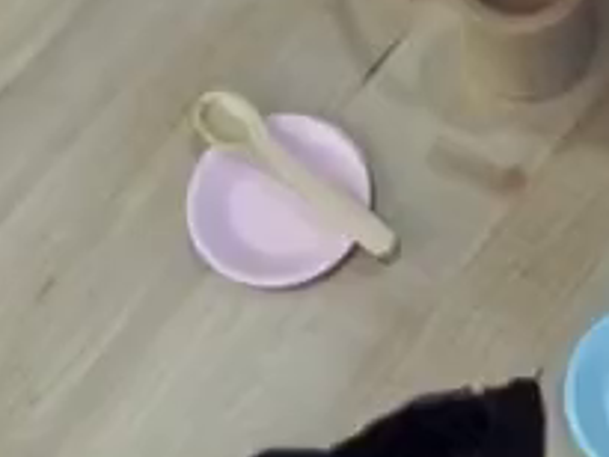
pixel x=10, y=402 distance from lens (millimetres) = 487
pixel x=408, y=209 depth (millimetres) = 474
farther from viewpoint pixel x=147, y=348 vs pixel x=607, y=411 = pixel x=147, y=348
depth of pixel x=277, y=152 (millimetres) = 482
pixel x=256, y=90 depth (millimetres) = 514
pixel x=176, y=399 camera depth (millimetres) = 469
